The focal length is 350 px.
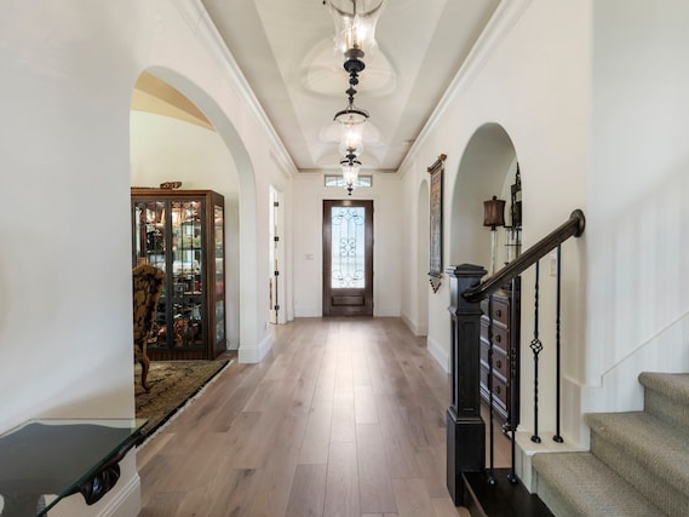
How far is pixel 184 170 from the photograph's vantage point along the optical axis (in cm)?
467

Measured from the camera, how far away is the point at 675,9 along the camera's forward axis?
62.2 inches

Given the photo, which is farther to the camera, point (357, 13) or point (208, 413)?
point (208, 413)

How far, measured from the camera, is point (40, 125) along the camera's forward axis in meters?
1.26

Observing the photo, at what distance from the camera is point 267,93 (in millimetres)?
3736

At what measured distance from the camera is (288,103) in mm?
3985

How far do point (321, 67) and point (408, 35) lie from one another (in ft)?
2.89

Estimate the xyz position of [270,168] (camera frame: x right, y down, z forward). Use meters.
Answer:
(-1.07, -1.30, 5.06)

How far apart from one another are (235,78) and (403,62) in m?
1.53

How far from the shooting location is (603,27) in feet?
5.11

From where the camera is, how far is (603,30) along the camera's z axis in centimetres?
156

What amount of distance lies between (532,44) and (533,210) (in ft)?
3.23

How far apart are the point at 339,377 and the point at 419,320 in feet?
7.29

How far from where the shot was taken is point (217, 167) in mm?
4666

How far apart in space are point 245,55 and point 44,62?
6.64 ft

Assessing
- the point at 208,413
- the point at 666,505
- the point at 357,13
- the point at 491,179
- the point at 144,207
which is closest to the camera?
the point at 666,505

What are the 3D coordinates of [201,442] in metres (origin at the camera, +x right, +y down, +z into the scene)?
(-0.97, 1.25, 2.37)

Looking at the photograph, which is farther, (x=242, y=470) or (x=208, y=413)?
(x=208, y=413)

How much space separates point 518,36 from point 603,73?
0.83 m

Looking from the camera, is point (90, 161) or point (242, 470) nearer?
point (90, 161)

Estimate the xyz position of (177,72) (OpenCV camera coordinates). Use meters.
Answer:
(-1.06, -1.19, 2.24)

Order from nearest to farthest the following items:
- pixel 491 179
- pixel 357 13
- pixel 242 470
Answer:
pixel 357 13 → pixel 242 470 → pixel 491 179

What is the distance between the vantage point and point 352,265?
7037 millimetres
